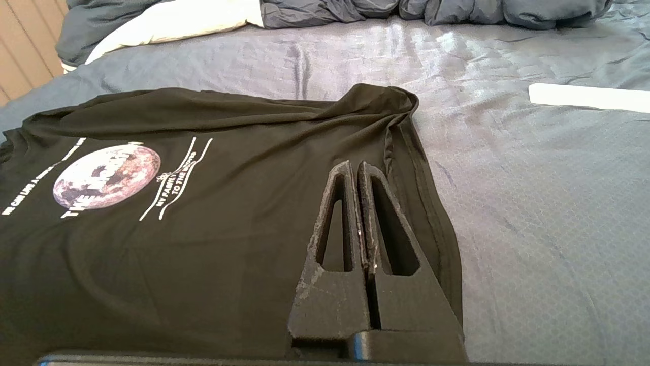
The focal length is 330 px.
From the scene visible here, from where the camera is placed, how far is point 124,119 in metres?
0.446

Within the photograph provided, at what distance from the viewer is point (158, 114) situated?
0.444 m

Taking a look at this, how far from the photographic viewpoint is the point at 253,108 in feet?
1.528
